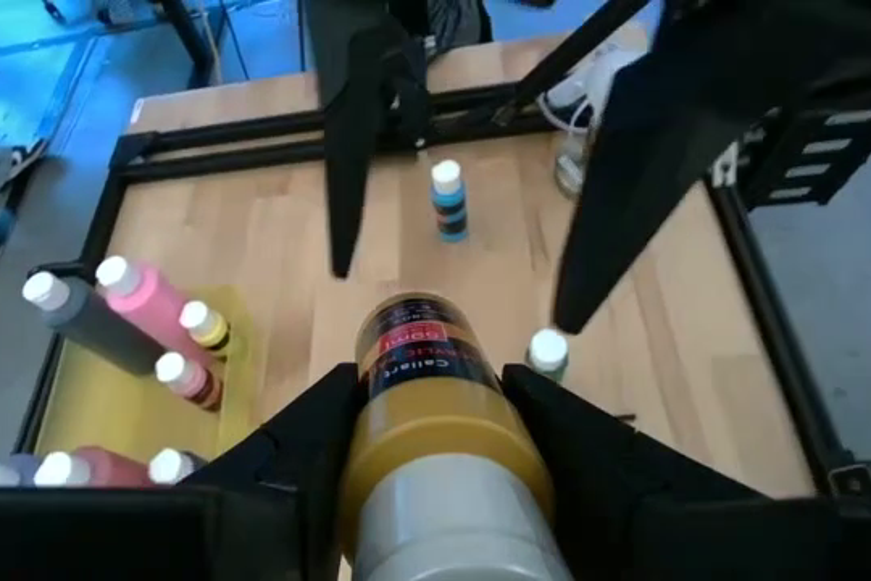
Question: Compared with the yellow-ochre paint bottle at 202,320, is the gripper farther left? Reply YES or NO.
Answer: NO

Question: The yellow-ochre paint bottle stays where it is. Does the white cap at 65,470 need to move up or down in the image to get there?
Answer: up

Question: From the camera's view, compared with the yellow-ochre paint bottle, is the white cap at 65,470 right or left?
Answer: left

